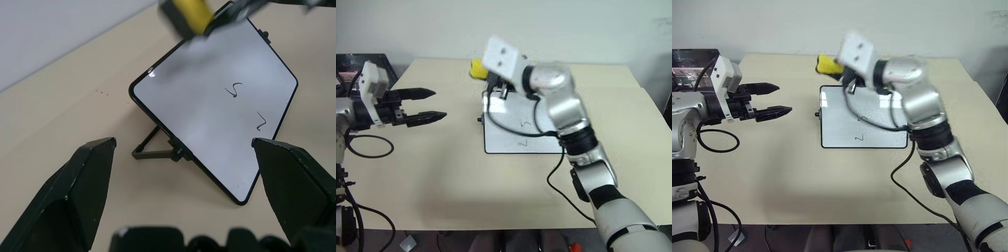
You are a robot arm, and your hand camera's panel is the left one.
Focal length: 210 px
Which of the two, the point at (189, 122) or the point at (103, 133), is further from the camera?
The point at (103, 133).

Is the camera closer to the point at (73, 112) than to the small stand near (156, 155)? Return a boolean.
False

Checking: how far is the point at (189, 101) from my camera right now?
249 millimeters.

